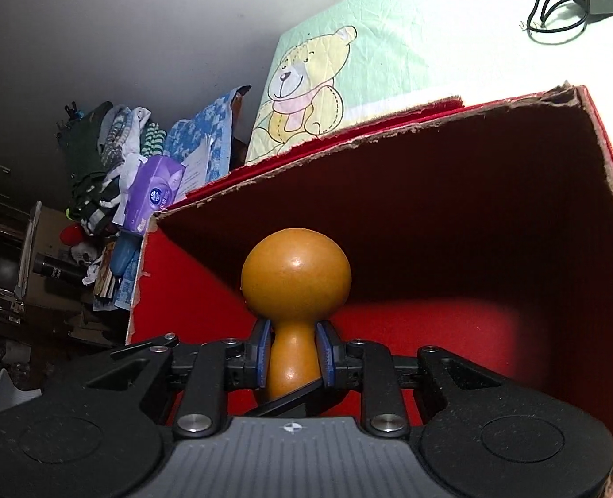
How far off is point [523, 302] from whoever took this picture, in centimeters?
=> 17.4 cm
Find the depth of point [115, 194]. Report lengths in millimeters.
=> 583 mm
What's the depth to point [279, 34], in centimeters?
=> 49.9 cm
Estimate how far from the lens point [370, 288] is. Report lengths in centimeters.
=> 24.9 cm
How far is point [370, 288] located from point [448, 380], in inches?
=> 7.1 in
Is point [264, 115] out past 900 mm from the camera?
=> No
